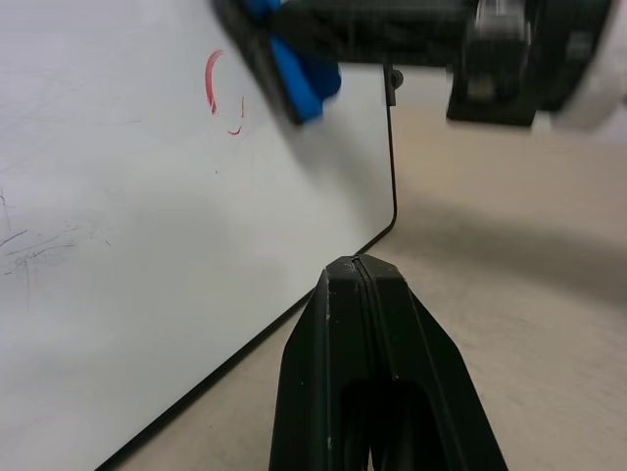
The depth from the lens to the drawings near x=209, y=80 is 0.151 meters.
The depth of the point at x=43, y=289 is 0.116 meters.
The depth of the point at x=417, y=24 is 0.126 meters.
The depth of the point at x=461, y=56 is 0.124 meters.
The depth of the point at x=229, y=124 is 0.162 meters.
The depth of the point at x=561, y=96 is 0.122 meters.
